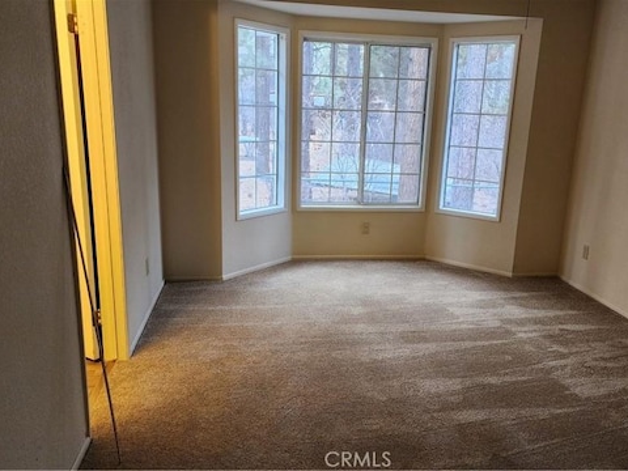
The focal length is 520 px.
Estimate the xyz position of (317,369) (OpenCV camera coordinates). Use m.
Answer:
(0.02, 0.73, 2.82)

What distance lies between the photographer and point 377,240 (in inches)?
194

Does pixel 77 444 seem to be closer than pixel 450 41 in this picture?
Yes

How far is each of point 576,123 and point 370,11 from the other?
1899 mm

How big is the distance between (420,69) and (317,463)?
357cm

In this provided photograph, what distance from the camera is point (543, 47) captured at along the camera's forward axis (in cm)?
394

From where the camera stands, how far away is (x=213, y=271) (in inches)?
167

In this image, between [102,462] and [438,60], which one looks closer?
[102,462]

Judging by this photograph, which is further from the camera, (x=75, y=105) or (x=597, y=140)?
(x=597, y=140)

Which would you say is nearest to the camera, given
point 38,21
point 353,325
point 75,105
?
point 38,21

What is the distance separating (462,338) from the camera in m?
3.21

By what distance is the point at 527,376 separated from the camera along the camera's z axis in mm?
2742

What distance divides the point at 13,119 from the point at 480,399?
225cm

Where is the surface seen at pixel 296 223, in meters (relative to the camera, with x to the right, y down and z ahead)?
(-0.16, -0.11, 4.82)

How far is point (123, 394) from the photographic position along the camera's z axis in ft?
8.47

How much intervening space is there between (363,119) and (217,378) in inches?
110

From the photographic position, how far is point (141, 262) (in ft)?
11.0

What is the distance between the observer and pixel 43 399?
5.79 ft

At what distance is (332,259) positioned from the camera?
16.0ft

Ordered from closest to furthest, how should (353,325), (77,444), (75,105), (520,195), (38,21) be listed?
(38,21), (77,444), (75,105), (353,325), (520,195)

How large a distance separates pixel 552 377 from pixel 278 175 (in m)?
2.77

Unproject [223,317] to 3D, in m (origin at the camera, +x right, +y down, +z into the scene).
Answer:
(-0.60, 0.54, 3.51)

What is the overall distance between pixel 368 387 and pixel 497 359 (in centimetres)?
84
